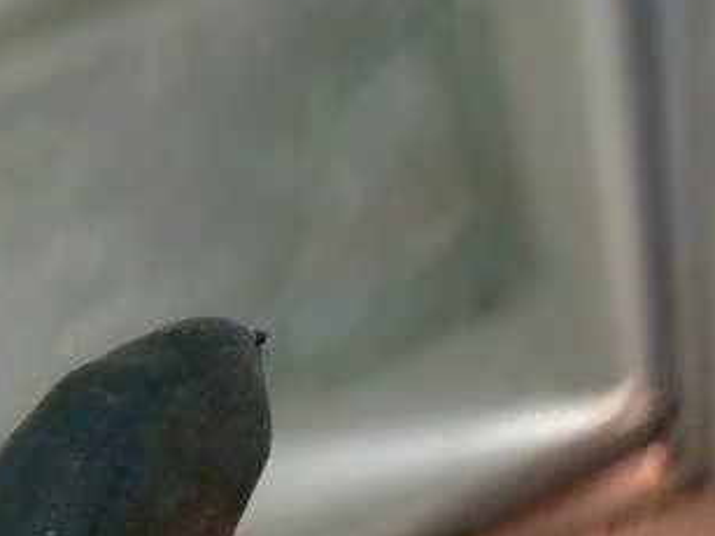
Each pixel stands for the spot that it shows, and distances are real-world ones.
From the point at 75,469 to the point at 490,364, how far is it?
42.5 cm

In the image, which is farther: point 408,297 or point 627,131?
point 408,297

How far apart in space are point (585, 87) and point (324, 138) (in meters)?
0.13

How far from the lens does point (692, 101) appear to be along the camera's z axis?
26.1cm

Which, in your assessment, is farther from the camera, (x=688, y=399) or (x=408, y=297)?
(x=408, y=297)

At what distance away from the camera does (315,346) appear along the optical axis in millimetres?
477

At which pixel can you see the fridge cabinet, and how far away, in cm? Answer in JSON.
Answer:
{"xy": [222, 178], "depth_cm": 40.1}

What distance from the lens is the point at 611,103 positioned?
301 millimetres

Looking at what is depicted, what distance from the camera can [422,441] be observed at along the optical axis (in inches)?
18.27

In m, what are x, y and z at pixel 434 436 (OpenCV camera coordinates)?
(0.039, 0.085, 0.464)

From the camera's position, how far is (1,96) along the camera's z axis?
0.35 metres

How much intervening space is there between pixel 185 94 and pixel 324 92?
5.5 cm

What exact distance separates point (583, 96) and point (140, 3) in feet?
0.51

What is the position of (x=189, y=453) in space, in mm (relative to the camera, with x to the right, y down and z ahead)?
(-14, 16, 83)

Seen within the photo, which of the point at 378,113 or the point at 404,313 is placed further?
the point at 404,313

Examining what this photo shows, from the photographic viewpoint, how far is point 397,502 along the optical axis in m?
0.45

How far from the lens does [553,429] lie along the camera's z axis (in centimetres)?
44.7

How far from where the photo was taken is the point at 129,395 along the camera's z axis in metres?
0.08
